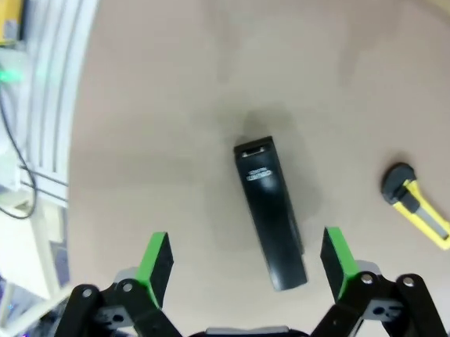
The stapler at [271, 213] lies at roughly 20.0 centimetres from the camera.
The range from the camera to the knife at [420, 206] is 23.7 centimetres.
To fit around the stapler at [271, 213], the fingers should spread 3.0 centimetres.
